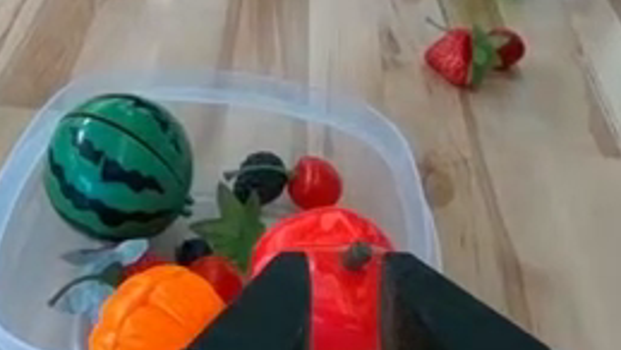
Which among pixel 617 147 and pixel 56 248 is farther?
pixel 617 147

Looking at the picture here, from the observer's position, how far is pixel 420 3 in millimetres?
542

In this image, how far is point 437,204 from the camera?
393 millimetres

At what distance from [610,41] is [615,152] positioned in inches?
4.98

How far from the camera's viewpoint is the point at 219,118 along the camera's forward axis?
16.41 inches

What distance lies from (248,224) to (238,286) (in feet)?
0.131

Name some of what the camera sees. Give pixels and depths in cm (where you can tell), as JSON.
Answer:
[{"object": "striped green ball", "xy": [116, 164], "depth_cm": 30.9}, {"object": "tupperware", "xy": [190, 260]}]

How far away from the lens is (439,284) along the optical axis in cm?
9.6

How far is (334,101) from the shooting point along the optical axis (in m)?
0.436

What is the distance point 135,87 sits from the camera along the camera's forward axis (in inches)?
16.63

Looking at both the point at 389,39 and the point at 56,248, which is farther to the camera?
the point at 389,39

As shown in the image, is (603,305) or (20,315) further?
(603,305)

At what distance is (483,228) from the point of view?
38.3 cm

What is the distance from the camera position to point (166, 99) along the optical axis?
0.417m

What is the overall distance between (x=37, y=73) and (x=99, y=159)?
0.147 m

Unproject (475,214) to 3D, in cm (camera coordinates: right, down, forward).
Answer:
(8.2, 1.9, 39.0)

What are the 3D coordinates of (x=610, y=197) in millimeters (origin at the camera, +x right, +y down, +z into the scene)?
(157, 12, 412)

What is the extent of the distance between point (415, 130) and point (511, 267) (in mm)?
104
